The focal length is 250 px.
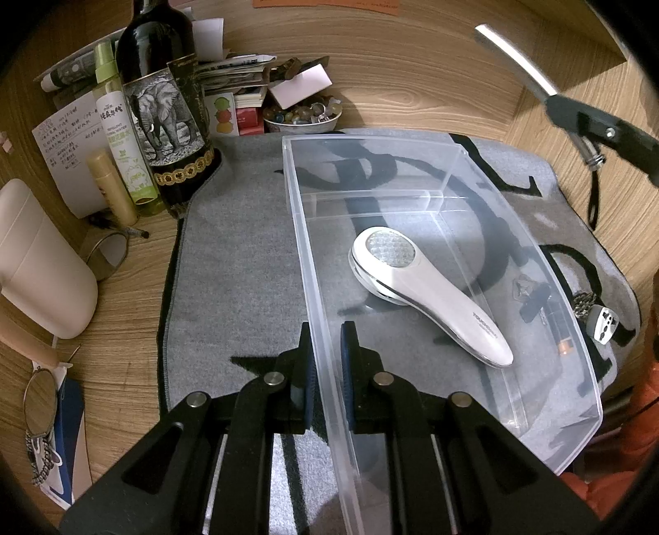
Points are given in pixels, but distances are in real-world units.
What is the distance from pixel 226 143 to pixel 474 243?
27.8cm

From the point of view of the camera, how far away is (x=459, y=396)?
6.4 centimetres

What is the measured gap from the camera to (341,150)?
0.182 m

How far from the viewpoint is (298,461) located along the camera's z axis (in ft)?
0.384

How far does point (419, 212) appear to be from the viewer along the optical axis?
0.798ft

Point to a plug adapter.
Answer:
(604, 323)

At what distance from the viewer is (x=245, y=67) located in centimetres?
19.0

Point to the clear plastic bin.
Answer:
(412, 173)

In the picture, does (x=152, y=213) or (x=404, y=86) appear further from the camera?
(x=404, y=86)

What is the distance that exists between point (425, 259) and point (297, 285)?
0.310ft

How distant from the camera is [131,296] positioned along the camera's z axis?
0.182 meters

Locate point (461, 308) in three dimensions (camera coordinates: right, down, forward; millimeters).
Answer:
(88, 28, 152)

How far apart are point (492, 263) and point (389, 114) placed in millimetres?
326

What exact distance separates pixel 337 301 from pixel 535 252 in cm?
15.0

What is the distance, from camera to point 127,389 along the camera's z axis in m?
0.135

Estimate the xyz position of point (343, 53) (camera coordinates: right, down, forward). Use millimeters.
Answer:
(20, -313, 274)

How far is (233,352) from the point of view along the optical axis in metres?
0.155

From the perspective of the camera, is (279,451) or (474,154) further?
(474,154)

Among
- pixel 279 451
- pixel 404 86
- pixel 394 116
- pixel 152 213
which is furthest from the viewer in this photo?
pixel 394 116
